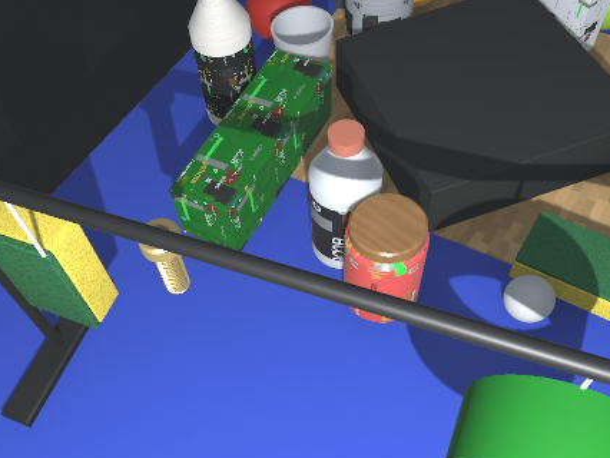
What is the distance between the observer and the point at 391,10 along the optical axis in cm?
74.3

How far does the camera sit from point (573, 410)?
1.011 ft

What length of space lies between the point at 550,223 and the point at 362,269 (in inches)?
7.89

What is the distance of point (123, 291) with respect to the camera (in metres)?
0.645

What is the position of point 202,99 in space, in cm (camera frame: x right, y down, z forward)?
(-12.7, -15.9, 80.0)

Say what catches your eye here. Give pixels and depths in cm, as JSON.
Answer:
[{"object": "box", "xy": [486, 105], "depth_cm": 67.2}, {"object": "sponge", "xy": [580, 265], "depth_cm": 60.1}]

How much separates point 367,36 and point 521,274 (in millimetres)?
311

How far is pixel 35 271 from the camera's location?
0.460 m

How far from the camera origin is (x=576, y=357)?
0.295m

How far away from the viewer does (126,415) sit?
1.866 ft

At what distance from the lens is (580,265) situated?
0.601m

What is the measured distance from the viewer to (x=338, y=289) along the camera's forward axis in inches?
12.56

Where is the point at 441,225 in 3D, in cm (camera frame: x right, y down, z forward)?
(13.5, -0.3, 66.5)
